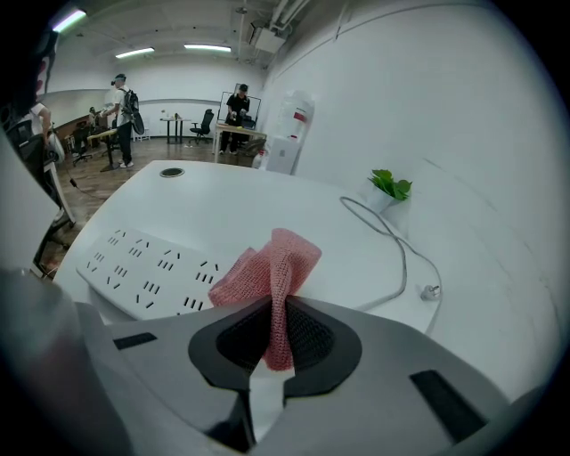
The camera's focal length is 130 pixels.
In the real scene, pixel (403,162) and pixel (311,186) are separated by 450 mm, point to point.
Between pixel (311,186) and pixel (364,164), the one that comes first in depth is pixel (311,186).
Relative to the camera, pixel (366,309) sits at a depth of 168 mm.
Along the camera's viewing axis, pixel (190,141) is 3498 mm out.
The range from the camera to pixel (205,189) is 281 mm.
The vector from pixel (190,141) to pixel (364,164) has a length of 5244 mm.
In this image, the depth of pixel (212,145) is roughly 3572 mm.
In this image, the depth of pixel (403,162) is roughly 453 mm.
